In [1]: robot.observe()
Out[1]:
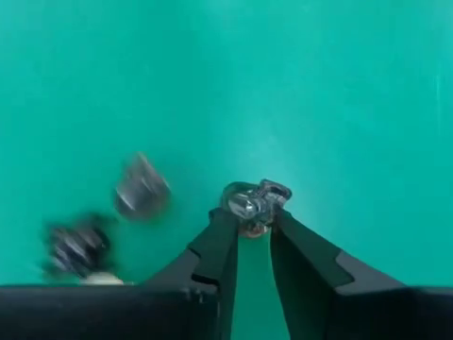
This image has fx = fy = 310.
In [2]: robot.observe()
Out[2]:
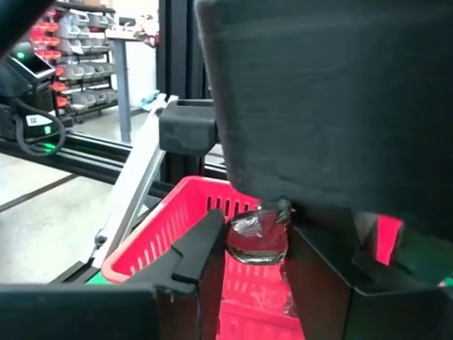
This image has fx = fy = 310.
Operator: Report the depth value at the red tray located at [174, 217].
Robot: 198 millimetres, roughly.
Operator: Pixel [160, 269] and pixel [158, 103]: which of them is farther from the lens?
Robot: It would be pixel [158, 103].
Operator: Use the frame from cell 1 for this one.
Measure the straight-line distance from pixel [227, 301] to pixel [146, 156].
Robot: Roughly 81 millimetres.
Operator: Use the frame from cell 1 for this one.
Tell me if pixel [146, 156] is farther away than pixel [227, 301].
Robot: Yep.
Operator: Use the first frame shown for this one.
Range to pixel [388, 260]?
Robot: Depth: 124 millimetres.
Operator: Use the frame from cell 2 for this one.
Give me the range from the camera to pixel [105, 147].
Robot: Its depth is about 397 millimetres.
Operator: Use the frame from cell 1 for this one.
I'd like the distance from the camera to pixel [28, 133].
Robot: The depth is 140 millimetres.
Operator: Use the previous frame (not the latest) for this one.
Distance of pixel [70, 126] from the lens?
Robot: 142 millimetres, roughly.
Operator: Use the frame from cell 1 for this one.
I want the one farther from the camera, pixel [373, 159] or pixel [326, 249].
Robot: Pixel [373, 159], by depth.
